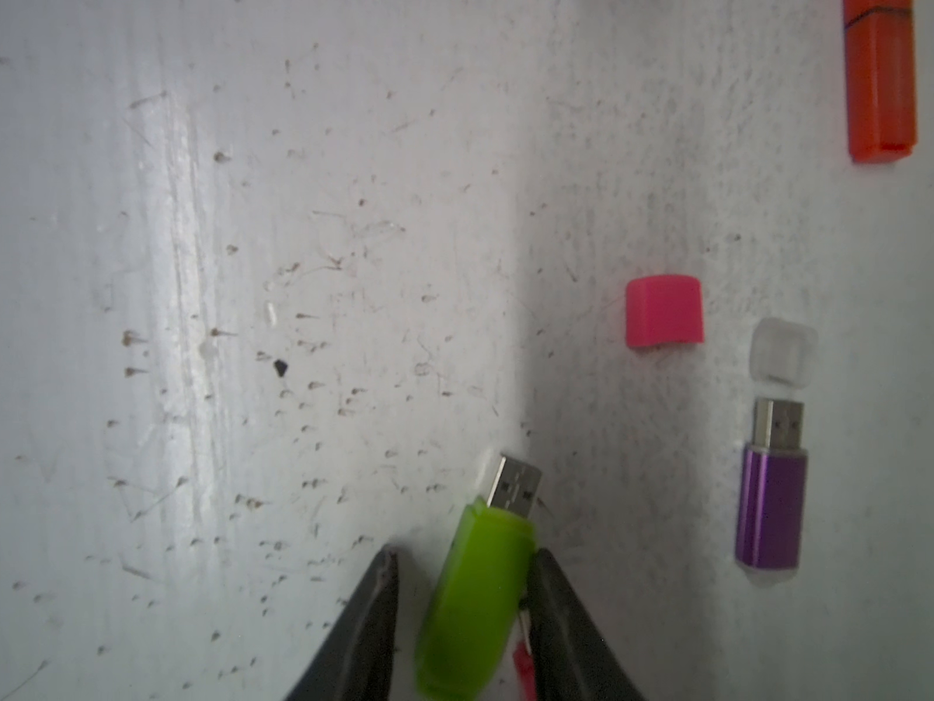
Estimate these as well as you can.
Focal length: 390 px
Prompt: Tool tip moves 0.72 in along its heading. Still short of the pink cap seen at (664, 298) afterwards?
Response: yes

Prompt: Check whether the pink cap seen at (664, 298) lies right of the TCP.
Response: yes

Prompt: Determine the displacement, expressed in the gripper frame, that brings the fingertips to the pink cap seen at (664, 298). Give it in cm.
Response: right by 5.2; up by 5.2; forward by 3.6

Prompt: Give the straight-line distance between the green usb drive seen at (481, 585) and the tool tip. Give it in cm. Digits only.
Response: 0.5

